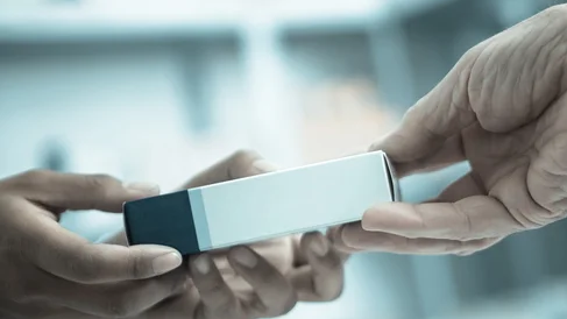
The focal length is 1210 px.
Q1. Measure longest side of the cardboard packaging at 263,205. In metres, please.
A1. 0.135

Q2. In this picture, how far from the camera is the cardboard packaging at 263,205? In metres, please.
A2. 0.591

